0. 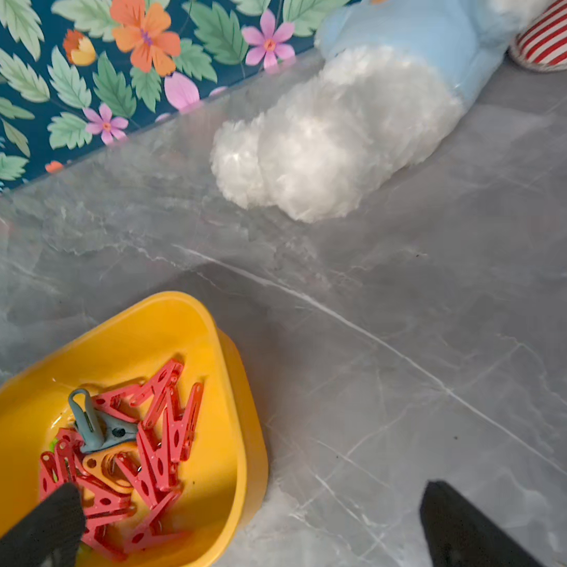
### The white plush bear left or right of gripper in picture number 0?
right

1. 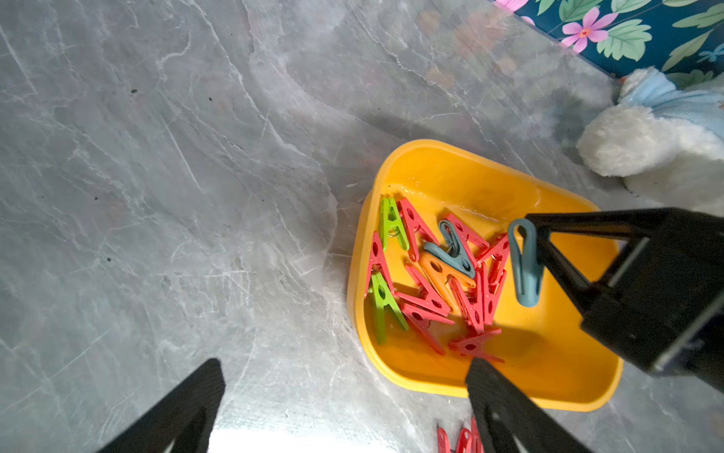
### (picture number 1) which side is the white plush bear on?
right

